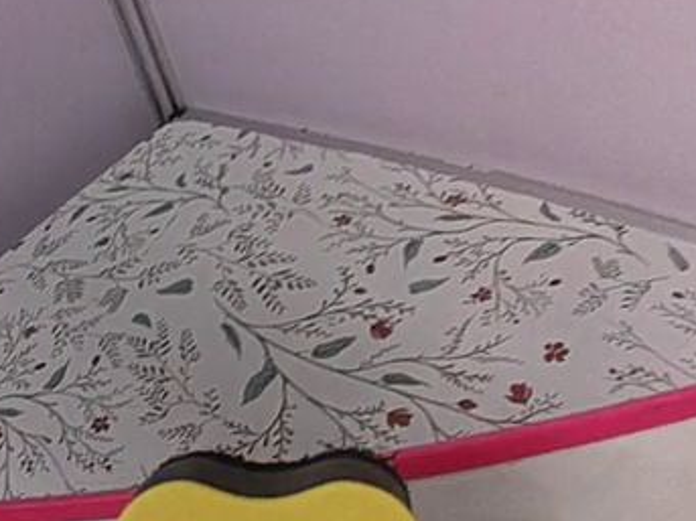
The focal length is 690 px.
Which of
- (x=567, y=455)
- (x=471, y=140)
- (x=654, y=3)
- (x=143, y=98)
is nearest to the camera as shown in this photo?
(x=567, y=455)

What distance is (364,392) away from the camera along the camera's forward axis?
42.6 centimetres

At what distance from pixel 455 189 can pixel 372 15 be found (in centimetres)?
16.4

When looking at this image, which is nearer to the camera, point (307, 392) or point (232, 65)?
point (307, 392)

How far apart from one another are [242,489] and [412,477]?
0.203ft

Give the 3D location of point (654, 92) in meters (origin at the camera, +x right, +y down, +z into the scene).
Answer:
(0.221, -0.121, 0.456)

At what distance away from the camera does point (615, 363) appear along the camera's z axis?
40.7 cm

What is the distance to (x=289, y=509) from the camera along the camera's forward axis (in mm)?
77

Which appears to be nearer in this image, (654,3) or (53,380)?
(654,3)

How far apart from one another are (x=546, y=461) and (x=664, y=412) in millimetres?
26

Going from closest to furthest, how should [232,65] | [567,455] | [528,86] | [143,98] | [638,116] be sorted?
1. [567,455]
2. [638,116]
3. [528,86]
4. [232,65]
5. [143,98]

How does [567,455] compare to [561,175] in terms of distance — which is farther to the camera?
[561,175]

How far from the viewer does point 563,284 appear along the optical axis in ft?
1.530

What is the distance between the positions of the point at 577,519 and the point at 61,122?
70.5 cm

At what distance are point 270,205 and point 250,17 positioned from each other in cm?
20.1

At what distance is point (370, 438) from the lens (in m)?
0.399

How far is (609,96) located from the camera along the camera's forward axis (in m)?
0.481

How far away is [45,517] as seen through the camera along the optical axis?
139 mm

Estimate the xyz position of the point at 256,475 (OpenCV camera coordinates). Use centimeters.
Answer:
(-1.1, 2.7, 8.5)

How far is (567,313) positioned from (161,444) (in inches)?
10.98

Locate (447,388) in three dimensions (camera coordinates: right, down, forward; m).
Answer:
(0.062, 0.078, 0.418)

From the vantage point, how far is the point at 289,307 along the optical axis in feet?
1.630

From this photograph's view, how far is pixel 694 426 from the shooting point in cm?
12.9
